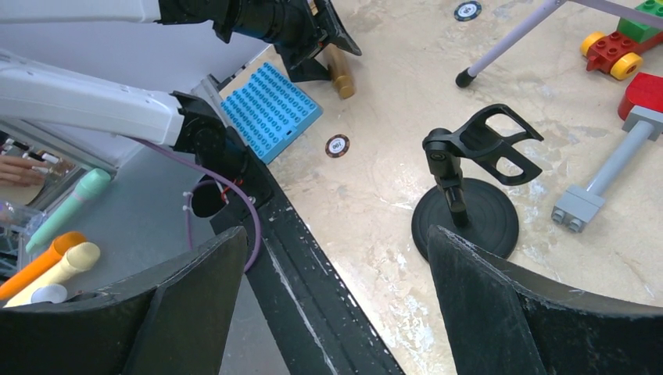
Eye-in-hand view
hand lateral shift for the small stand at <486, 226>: 163 millimetres right
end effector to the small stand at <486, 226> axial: 141 millimetres
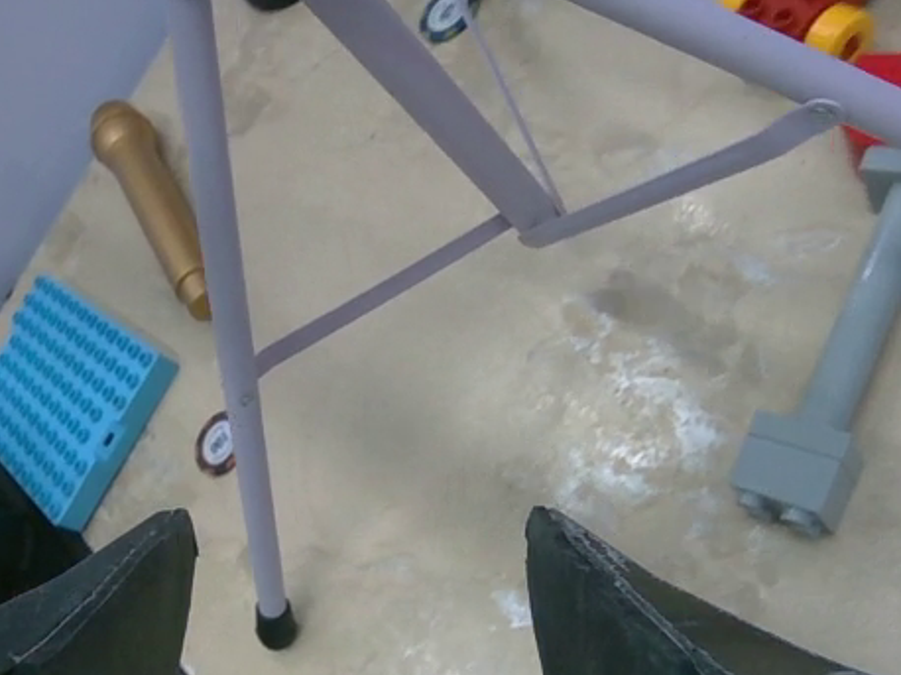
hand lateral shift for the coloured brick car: 183 millimetres right
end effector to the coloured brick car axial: 276 millimetres
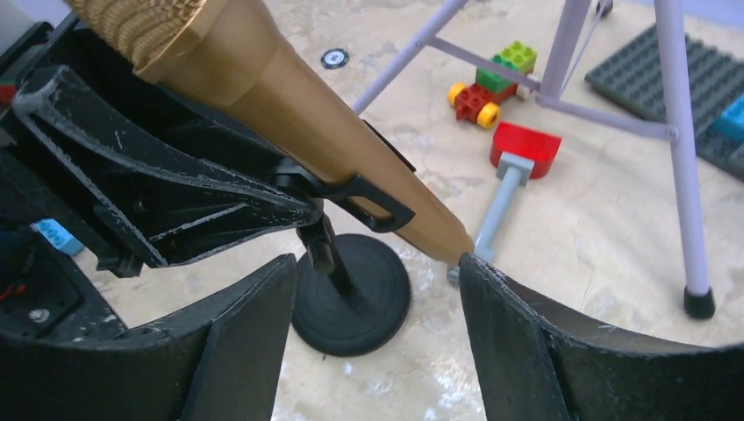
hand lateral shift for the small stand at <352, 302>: 22 millimetres left
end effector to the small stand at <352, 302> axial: 94 millimetres
